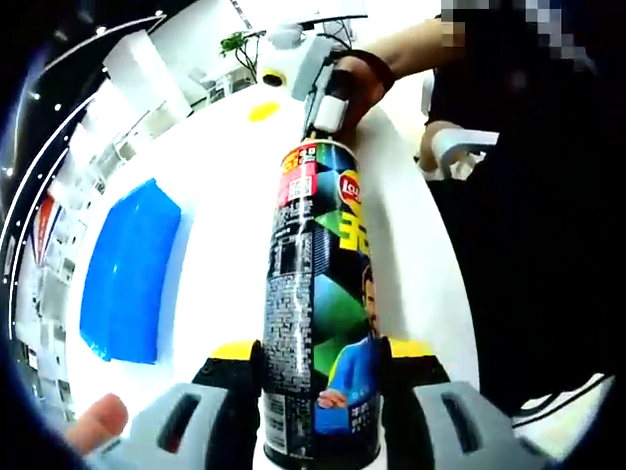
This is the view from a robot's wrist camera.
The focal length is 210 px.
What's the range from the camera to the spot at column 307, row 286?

About 91mm.

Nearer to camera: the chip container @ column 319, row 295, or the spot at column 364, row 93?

Closer: the chip container @ column 319, row 295

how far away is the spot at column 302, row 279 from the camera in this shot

Its depth is about 93mm.

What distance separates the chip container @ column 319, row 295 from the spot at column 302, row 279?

About 11mm, straight-line.

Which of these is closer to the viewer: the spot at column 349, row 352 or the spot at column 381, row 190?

The spot at column 349, row 352, it seems.

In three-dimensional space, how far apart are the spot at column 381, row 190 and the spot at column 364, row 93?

I get 123mm.

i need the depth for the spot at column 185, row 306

Roughly 187mm.

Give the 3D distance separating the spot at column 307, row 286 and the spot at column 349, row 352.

About 34mm.

